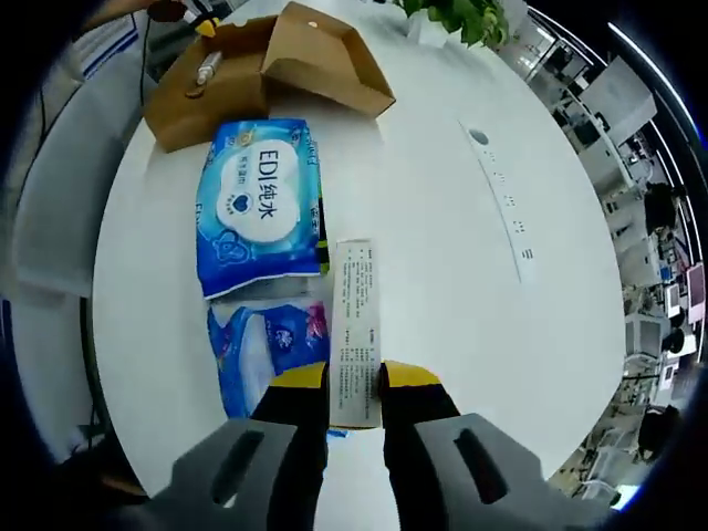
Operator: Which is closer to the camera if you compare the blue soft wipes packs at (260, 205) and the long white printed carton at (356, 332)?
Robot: the long white printed carton
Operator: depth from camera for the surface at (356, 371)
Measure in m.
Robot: 0.110 meters
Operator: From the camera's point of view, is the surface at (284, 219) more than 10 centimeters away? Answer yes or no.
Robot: yes
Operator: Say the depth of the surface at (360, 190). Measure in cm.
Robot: 24.6 centimeters
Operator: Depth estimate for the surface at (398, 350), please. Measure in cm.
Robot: 20.8 centimeters
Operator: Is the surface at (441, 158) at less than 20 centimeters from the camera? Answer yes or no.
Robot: no
